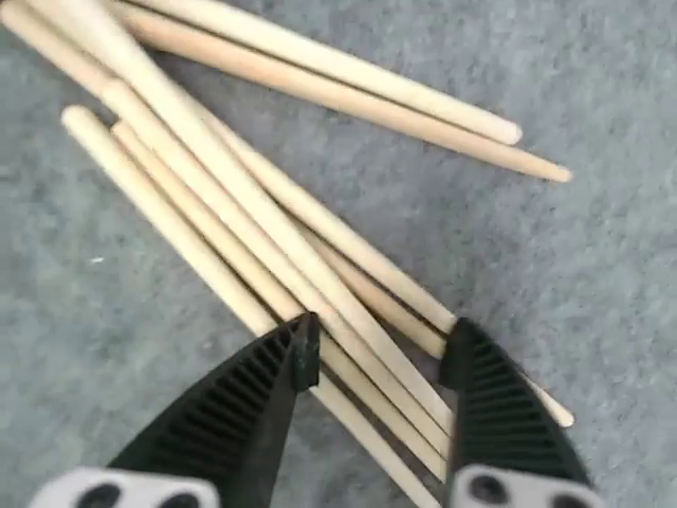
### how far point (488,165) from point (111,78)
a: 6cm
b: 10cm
b

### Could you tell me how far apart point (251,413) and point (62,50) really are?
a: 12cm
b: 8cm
b

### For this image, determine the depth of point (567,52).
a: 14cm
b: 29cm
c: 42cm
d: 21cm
a

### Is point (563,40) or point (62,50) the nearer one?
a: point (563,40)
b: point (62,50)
b

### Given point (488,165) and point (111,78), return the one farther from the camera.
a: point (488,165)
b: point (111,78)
a

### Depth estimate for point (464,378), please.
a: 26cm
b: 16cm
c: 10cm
c

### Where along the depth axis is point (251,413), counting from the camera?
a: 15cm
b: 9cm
b

